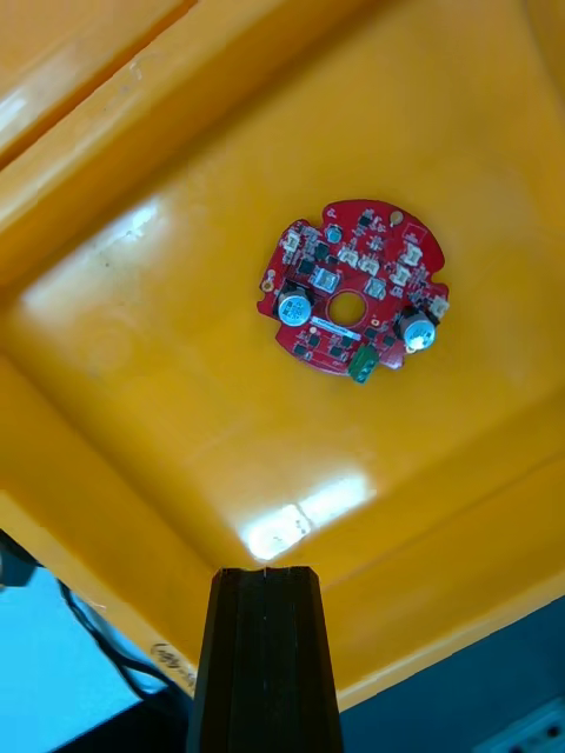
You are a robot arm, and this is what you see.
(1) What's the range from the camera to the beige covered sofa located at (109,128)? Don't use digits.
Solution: Beige covered sofa not visible.
